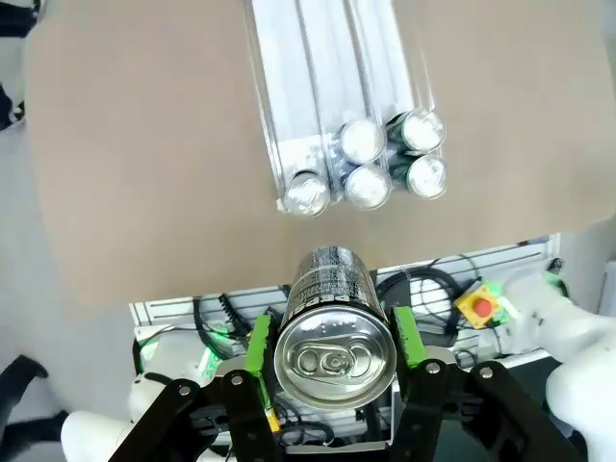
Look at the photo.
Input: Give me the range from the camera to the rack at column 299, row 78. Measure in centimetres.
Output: Close to 48.8 centimetres.
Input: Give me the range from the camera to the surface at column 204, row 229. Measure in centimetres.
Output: Close to 55.8 centimetres.
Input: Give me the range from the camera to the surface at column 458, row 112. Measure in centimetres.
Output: Close to 50.1 centimetres.
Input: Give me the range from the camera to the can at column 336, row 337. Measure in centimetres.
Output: Close to 13.0 centimetres.
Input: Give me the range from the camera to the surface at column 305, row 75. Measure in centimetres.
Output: Close to 48.7 centimetres.
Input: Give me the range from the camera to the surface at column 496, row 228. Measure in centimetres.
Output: Close to 54.9 centimetres.
